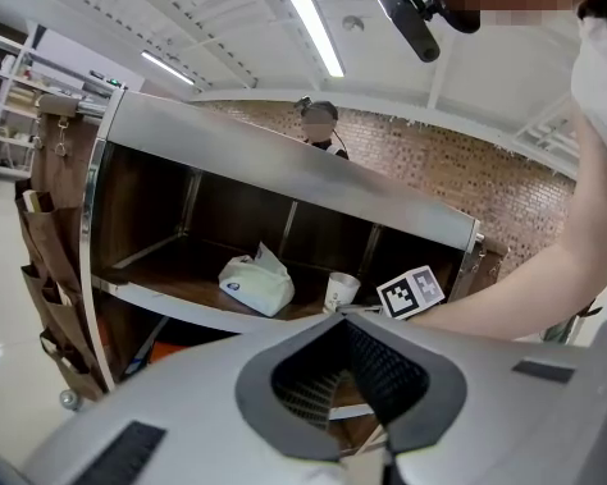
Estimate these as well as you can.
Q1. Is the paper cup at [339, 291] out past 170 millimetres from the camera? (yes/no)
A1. Yes

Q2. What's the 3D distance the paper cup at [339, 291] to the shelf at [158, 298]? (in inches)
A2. 13.3 inches

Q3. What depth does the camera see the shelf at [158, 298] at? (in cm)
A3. 30.1 centimetres

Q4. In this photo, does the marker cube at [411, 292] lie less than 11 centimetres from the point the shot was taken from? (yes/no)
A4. No

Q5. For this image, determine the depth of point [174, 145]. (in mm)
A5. 219 millimetres

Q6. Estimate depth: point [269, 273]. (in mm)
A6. 383 millimetres

